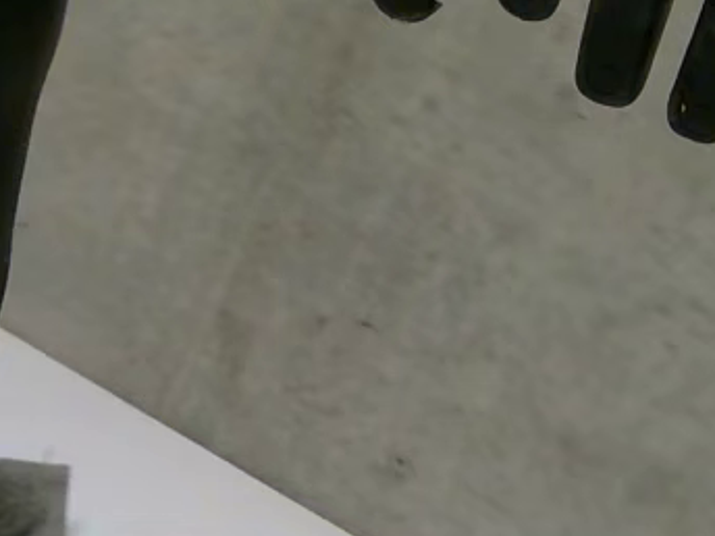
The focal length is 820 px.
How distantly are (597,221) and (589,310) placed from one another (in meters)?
0.070

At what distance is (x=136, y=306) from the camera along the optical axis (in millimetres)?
757

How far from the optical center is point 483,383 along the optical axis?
66.8 centimetres

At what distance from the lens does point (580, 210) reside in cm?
64.1

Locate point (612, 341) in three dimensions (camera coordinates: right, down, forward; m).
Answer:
(0.200, 0.058, 0.637)

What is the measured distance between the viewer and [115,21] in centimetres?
75.3

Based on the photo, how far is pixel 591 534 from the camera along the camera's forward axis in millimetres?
645

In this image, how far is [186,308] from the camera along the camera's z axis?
0.743 meters

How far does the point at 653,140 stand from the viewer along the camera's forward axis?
0.623 meters

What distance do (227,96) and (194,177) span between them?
7.7 cm

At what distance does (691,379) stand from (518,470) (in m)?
0.154

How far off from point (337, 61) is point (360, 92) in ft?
0.109

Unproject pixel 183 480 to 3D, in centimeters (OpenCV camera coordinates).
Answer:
(-14.4, 17.8, 67.6)

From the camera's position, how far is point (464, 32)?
0.662 metres

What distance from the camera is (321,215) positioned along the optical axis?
703 millimetres

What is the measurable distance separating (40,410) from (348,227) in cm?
30.3

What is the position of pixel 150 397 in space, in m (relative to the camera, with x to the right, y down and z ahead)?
(-0.191, 0.120, 0.755)

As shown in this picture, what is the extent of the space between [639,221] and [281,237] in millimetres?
295
